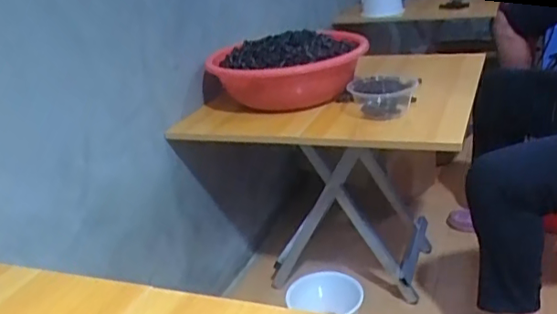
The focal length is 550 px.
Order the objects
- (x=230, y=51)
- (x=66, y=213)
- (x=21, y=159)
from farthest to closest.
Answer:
1. (x=230, y=51)
2. (x=66, y=213)
3. (x=21, y=159)

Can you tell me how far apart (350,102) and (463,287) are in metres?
0.59

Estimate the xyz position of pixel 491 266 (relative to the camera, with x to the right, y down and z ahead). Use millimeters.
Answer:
(404, 207, 1047)

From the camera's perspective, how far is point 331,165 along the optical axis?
1305 mm

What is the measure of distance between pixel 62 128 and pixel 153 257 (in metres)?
0.38

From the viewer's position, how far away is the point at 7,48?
77.7 cm

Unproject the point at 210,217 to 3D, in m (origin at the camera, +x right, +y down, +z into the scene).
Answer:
(-0.173, 0.154, 1.404)

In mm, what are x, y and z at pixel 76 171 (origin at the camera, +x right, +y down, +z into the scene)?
(-354, 25, 967)

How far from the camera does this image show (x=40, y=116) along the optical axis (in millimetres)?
877

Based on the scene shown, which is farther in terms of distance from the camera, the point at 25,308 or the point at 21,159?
the point at 21,159

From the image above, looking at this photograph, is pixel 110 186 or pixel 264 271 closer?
pixel 110 186

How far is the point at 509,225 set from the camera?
3.378 ft

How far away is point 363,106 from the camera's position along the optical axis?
1.18 meters

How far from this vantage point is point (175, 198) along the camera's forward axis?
1.29m

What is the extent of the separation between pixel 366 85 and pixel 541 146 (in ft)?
1.14

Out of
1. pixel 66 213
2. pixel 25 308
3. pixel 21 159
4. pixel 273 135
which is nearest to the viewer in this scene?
pixel 25 308

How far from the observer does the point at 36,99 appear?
858mm

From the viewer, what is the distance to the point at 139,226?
114.6 cm

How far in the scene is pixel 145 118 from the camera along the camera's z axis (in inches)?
44.55

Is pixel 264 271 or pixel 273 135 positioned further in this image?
pixel 264 271

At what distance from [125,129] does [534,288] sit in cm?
85.8

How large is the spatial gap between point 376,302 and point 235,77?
2.096 feet

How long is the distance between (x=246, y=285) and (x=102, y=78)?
0.78 m
